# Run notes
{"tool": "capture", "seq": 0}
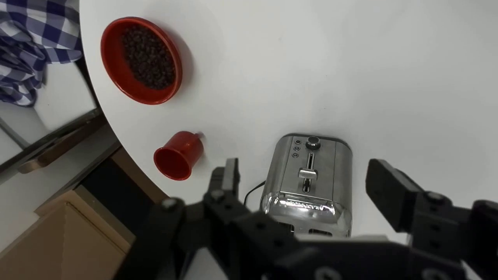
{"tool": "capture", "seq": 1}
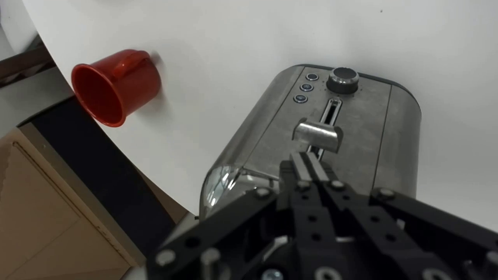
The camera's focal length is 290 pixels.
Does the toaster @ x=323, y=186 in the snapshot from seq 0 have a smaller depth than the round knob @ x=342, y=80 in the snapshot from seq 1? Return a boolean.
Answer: false
